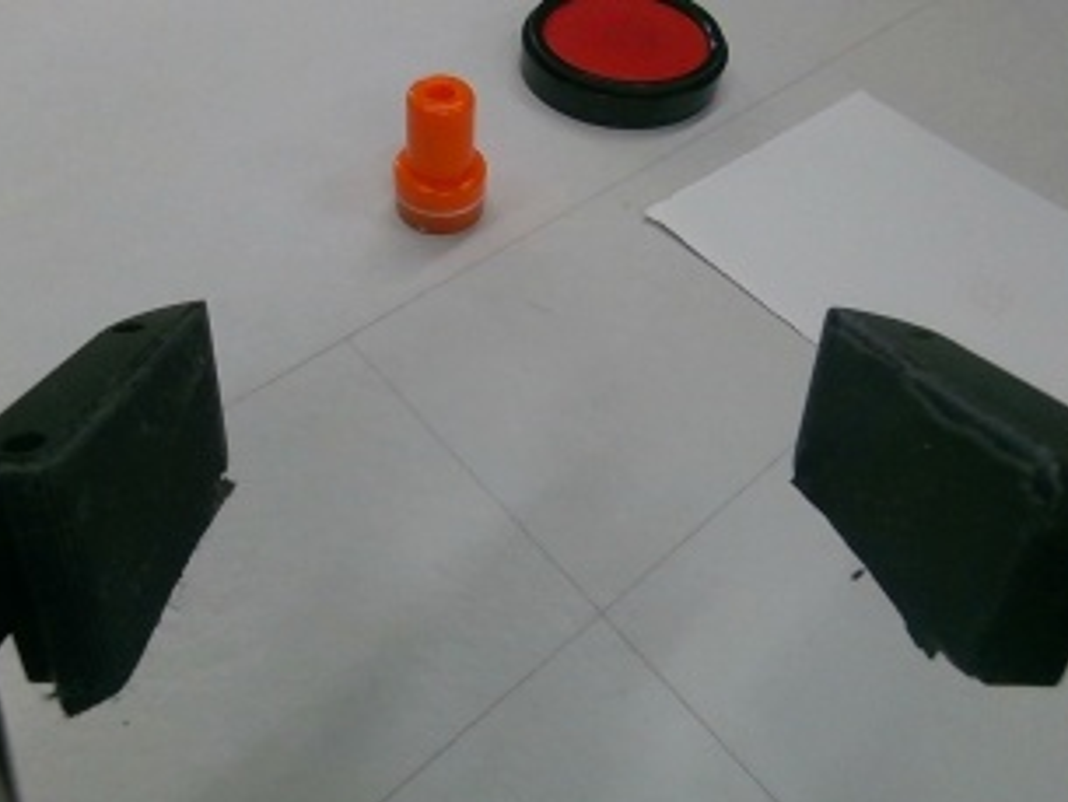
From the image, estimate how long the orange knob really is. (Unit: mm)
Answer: 40 mm.
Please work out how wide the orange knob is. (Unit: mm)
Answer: 23 mm.
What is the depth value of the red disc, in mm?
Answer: 252 mm.
